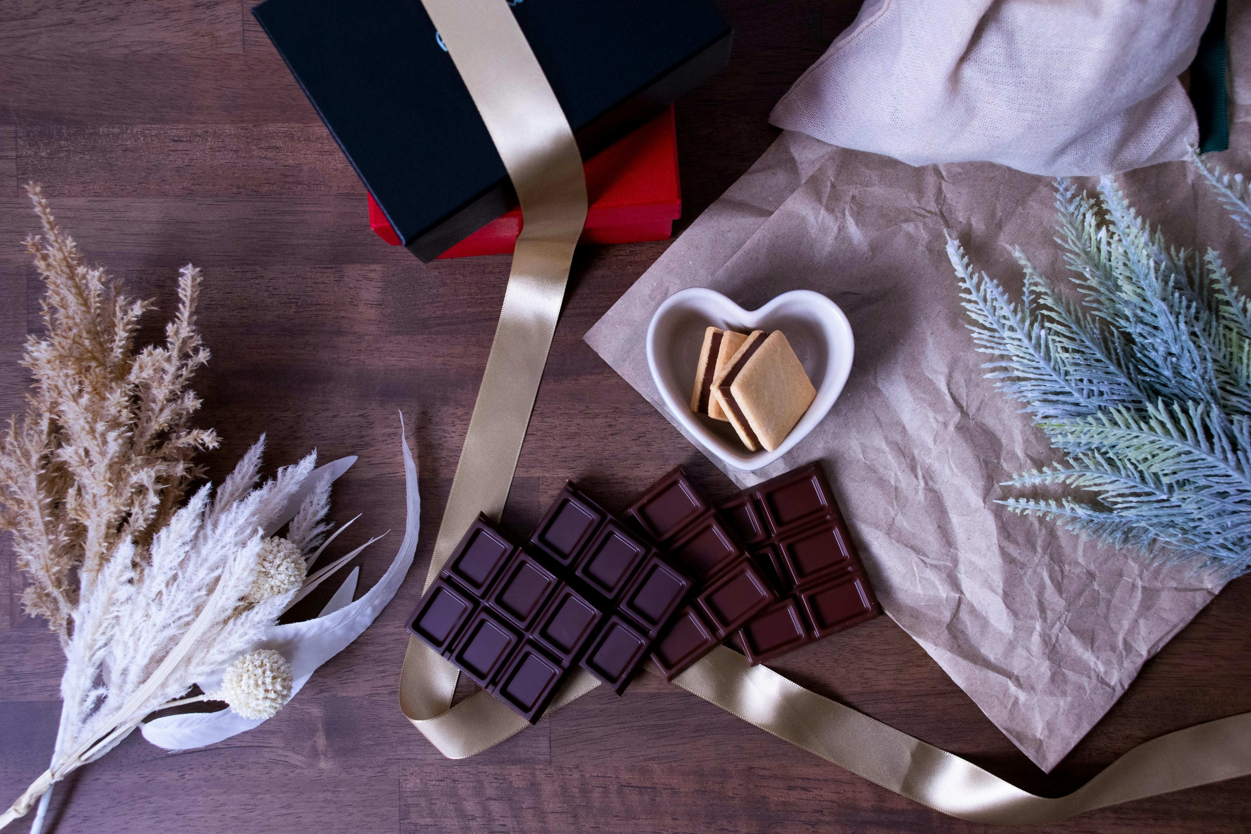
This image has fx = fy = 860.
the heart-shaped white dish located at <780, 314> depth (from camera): 340 mm
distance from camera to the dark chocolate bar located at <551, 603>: 354 mm
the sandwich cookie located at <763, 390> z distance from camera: 315 mm
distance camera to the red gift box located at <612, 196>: 323 mm
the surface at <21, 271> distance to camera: 371 mm
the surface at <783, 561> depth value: 361 mm
